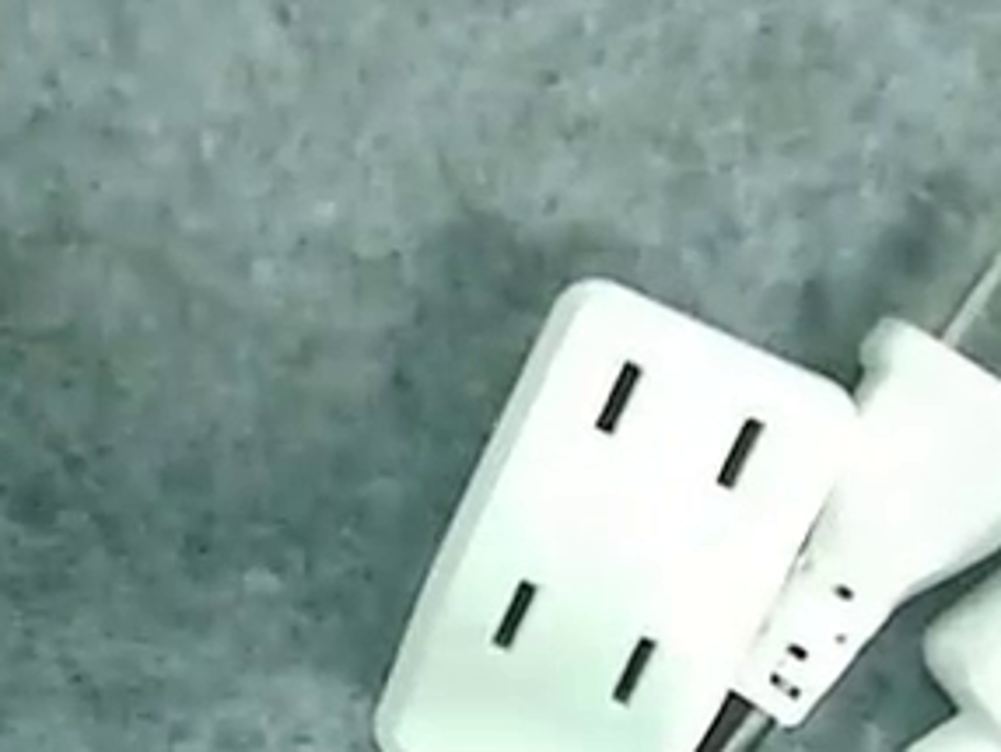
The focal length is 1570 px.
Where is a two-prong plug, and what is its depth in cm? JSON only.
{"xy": [943, 452], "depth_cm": 14.3}
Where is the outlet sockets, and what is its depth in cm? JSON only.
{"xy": [610, 564], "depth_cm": 14.1}
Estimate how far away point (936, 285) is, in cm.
15.5
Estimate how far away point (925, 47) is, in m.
0.152
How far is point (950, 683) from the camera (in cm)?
15.1
